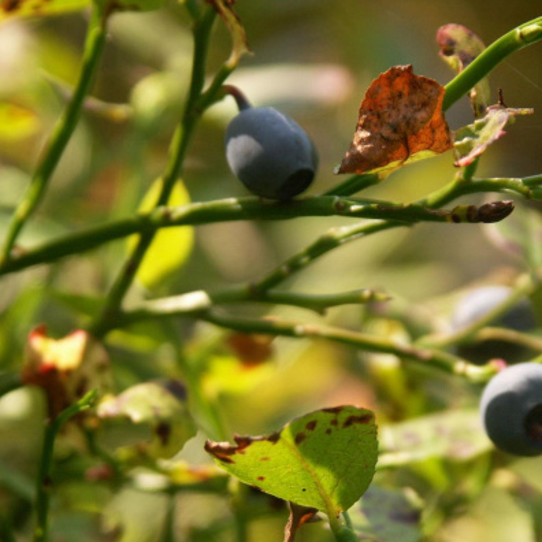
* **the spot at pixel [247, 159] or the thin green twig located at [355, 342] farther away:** thin green twig located at [355, 342]
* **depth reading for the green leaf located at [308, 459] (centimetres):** 10.3
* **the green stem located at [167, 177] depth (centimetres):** 12.3
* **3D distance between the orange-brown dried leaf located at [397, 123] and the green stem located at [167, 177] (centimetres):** 2.8
